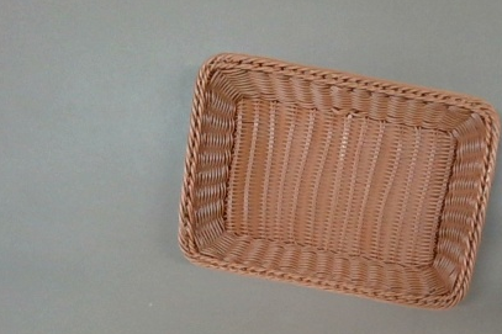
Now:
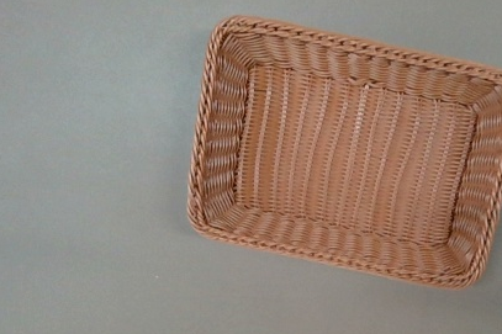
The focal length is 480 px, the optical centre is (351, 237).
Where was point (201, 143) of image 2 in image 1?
[191, 174]
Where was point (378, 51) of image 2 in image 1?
[358, 83]
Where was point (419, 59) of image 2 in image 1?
[398, 90]
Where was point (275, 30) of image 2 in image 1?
[260, 65]
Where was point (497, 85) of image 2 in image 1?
[473, 113]
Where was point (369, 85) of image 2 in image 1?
[352, 115]
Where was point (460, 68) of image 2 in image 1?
[438, 97]
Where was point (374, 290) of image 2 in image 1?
[363, 312]
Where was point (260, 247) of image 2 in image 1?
[250, 273]
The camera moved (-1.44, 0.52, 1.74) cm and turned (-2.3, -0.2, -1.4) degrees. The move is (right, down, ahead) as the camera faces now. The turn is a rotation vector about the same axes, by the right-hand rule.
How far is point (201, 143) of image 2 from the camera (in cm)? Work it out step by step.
Match in image 1: (191, 174)
Lens distortion: small
With the camera's turn undone = (191, 174) rotated by (2.3, 0.2, 1.4) degrees = (194, 150)
Shift in x = 194 - 201 = -7 px, too small to triangulate
Estimated depth ≈ 52.7 cm
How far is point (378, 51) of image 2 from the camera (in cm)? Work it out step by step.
Match in image 1: (358, 83)
Lens distortion: small
With the camera's turn undone = (358, 83) rotated by (2.3, 0.2, 1.4) degrees = (364, 62)
Shift in x = 364 - 378 = -14 px
Pixels from centre = 364 - 351 = 13 px
Depth = (focal length × move right - pixels from centre × move ahead) / shift = (480 × (-1.44) - 13 × 1.74) / (-14) = (-691.2 - 22.62) / (-14) = -713.82 / (-14) = 51.0 cm
